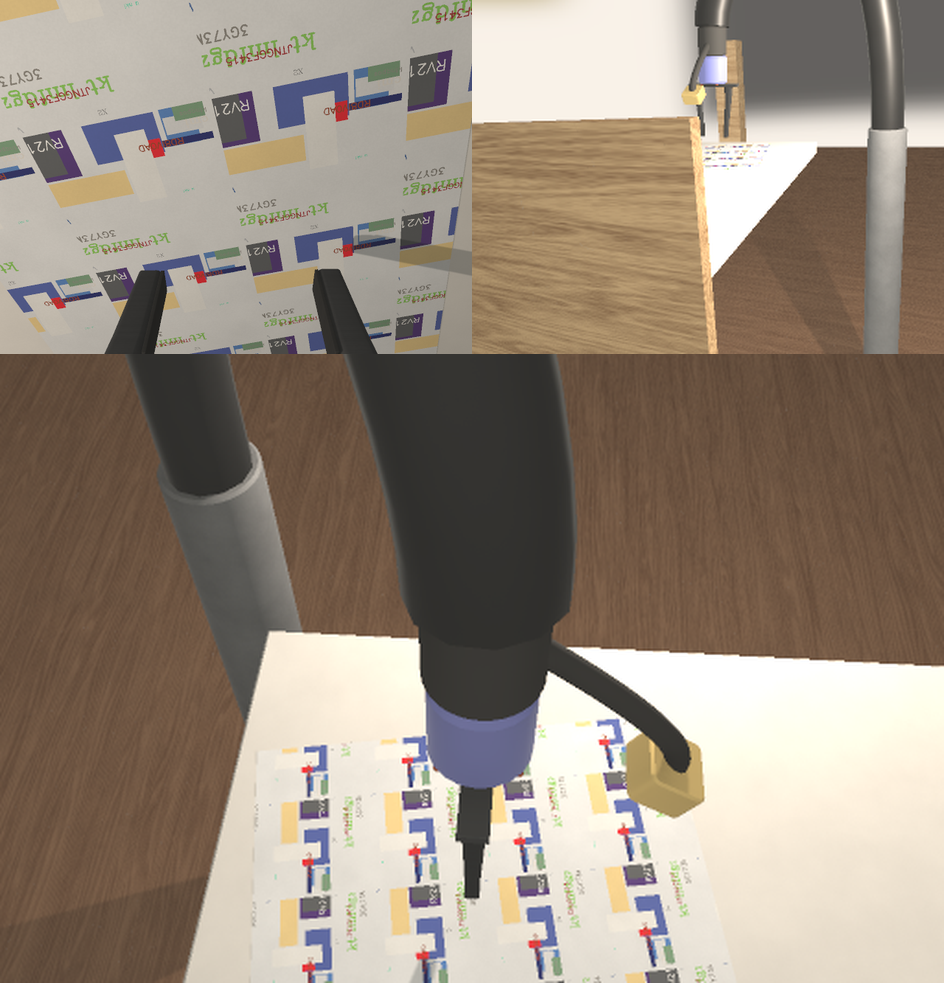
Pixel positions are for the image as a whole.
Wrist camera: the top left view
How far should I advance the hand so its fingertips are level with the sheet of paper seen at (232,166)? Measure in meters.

0.042 m.

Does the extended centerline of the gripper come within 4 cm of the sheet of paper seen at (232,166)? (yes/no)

Yes.

